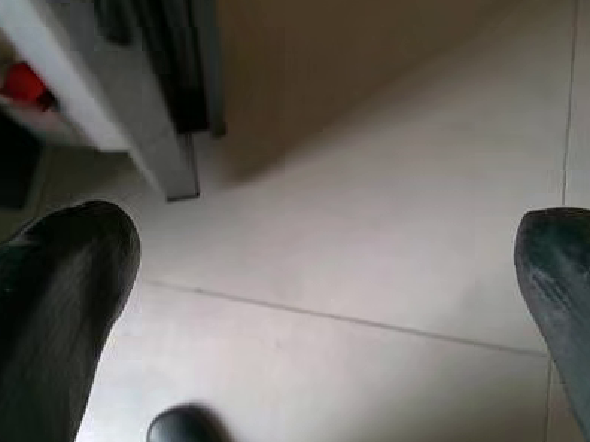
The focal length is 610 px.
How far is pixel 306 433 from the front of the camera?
63.0 centimetres

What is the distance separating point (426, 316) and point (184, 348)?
0.857ft

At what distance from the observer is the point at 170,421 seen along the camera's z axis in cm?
60.7

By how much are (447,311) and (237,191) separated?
0.865 feet

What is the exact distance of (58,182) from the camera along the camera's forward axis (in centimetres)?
64.9

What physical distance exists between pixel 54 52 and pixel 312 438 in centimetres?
48.0

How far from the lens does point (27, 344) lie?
65mm

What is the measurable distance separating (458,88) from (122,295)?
27.79 inches

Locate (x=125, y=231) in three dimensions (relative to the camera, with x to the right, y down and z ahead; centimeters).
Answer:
(-2.8, 0.2, 10.0)

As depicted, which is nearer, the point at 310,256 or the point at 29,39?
the point at 29,39

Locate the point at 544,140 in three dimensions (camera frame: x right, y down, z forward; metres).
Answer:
(0.301, -0.097, 0.721)

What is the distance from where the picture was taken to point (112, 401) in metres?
0.621

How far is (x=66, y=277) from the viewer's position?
7.5 cm

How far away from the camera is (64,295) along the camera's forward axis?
2.91 inches

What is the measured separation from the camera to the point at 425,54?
2.486 feet

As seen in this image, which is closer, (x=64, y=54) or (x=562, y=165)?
(x=64, y=54)

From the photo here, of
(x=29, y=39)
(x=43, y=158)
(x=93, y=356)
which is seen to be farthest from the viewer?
(x=43, y=158)

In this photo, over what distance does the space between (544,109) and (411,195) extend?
21.3 centimetres

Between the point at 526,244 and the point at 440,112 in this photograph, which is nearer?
the point at 526,244

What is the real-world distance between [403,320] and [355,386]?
86 mm

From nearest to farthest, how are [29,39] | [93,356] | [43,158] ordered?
1. [93,356]
2. [29,39]
3. [43,158]

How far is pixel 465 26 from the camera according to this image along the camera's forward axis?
0.773 m

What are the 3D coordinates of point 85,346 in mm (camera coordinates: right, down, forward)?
(-28, 17, 82)
